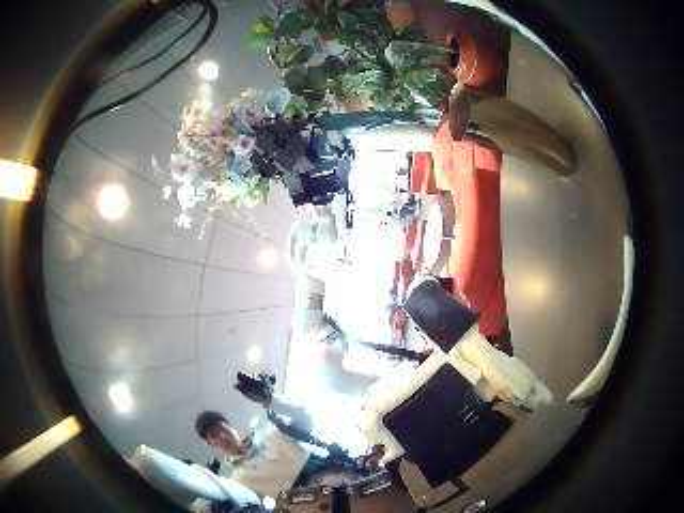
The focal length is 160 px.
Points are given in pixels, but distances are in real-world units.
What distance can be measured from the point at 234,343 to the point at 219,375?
0.539 metres

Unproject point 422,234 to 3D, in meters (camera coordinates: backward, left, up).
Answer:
(-3.067, -1.744, 0.381)

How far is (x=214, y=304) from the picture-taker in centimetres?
162.5

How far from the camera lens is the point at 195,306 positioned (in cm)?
137.2

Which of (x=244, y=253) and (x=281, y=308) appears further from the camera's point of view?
(x=281, y=308)

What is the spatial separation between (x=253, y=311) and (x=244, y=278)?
21.85 inches

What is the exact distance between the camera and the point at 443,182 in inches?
68.70

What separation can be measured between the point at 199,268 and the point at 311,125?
1.947 meters

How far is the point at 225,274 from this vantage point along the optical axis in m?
1.776

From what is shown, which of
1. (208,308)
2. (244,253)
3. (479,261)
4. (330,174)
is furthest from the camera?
(244,253)

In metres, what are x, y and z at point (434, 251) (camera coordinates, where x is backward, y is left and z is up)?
(-1.908, -1.276, 0.019)

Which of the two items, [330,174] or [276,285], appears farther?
[276,285]

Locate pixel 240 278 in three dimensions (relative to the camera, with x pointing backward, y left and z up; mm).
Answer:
(-2008, 1326, -362)

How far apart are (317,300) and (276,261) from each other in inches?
97.78

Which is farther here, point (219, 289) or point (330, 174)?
point (219, 289)

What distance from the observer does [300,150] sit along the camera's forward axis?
8.29 inches

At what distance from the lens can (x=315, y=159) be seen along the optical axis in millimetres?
254

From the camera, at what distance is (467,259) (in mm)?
789

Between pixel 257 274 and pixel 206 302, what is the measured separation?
0.898 m

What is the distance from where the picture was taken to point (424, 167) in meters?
2.676

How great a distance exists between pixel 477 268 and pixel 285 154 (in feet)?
3.400

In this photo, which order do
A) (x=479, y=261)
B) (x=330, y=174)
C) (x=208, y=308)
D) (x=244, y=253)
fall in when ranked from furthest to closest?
(x=244, y=253) > (x=208, y=308) > (x=479, y=261) > (x=330, y=174)

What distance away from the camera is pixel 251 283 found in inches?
86.67
